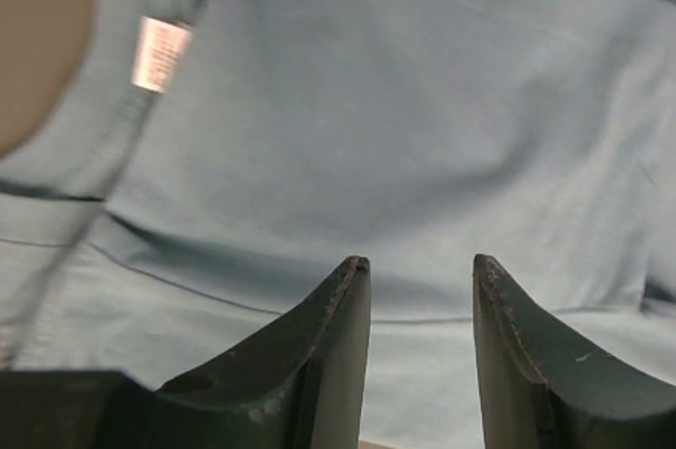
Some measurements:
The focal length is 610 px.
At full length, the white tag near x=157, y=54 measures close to 2.5 cm.
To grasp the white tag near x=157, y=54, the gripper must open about 1.5 cm.
